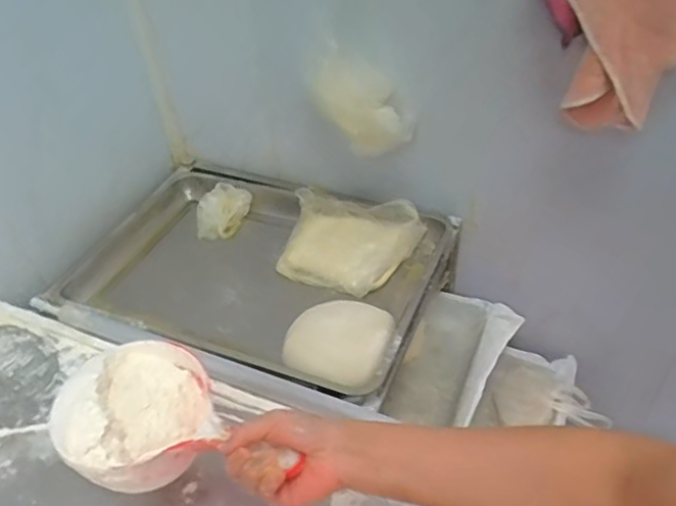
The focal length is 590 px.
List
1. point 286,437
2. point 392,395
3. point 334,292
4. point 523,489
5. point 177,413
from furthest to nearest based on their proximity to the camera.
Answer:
1. point 392,395
2. point 334,292
3. point 177,413
4. point 286,437
5. point 523,489

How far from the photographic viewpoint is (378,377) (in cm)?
80.8

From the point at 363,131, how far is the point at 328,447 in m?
0.640

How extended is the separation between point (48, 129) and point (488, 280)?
0.911 metres

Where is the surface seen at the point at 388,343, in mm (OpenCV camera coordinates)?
(74, 132, 867)

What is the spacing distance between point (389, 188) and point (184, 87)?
18.55 inches

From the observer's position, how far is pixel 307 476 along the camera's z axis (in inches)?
19.92

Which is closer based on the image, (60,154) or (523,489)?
(523,489)

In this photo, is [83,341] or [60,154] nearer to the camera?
[83,341]

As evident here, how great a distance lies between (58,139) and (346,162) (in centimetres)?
54.0

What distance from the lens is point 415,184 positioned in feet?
3.709

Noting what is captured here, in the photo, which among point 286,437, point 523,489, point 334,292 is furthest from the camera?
point 334,292

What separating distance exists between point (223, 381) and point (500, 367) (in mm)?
639

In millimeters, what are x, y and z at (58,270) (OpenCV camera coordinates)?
(-515, 33, 1093)

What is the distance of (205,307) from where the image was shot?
3.429 ft

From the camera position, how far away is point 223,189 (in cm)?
124.4

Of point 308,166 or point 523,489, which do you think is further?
point 308,166

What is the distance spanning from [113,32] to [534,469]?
3.511ft

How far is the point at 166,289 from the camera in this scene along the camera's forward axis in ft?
3.497

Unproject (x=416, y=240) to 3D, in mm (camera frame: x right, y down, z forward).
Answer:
(143, -23, 1090)

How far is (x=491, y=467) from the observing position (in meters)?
0.441

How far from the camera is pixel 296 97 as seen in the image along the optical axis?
107.9 centimetres

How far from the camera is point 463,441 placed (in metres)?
0.465
